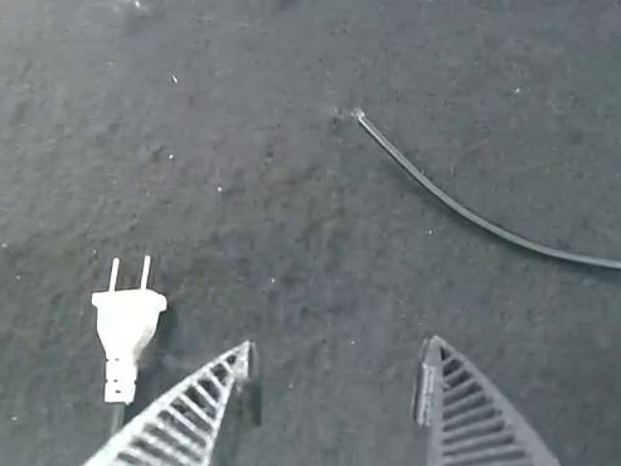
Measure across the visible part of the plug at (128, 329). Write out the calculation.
True size ≈ 2.0 cm
Edge pixels: (98, 334), (157, 326)
Size in the image = √((157 - 98)² + (334 - 326)²) = 60 px
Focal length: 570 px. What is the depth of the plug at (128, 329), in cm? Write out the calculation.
Distance = focal length × true size / size in the image = 570 × 2.0 / 60 = 19.0 cm
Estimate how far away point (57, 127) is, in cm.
25.5
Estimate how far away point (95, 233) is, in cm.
22.9
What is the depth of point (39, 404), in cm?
20.6
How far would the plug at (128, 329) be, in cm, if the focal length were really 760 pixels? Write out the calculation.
Distance = focal length × true size / size in the image = 760 × 2.0 / 60 = 25.3 cm
